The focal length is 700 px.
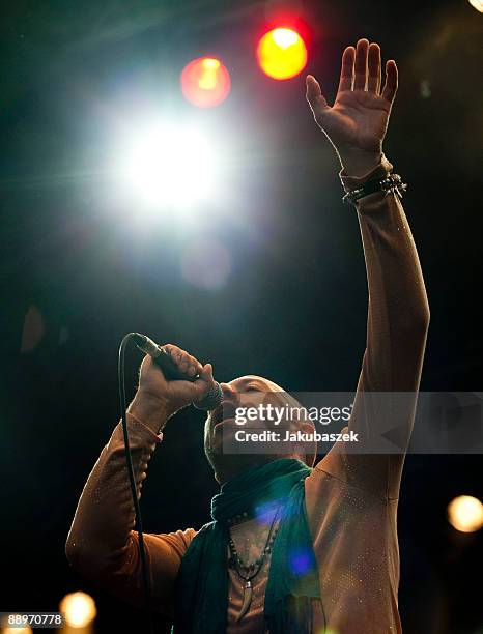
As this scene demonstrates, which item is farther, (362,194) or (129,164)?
(129,164)

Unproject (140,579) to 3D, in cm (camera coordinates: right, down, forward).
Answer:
(-25, 66, 175)

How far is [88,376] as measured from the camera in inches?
143

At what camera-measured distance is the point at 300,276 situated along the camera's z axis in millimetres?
3588

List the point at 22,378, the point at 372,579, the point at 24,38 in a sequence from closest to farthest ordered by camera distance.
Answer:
1. the point at 372,579
2. the point at 24,38
3. the point at 22,378

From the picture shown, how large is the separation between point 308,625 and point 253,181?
2352 mm

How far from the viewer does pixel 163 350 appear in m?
1.79

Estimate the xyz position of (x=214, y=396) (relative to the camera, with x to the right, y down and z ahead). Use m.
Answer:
(-0.07, 0.21, 1.85)

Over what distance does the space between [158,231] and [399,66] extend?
53.7 inches

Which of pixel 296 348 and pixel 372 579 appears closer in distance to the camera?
pixel 372 579

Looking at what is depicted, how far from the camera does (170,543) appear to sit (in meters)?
1.90

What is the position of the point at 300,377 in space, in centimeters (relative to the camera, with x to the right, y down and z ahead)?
(31, 32, 369)

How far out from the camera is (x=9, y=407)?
11.4 ft

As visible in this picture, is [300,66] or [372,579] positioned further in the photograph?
[300,66]

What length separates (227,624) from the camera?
1574 mm

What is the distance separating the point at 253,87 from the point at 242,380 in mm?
1671

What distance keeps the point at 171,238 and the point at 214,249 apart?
219 mm

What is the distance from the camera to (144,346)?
5.65ft

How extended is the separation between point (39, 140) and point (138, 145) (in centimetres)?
44

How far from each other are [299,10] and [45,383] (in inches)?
84.3

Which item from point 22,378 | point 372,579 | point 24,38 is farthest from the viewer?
point 22,378

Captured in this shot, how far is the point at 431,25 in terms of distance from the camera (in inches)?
119

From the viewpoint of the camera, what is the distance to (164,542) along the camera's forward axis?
188cm
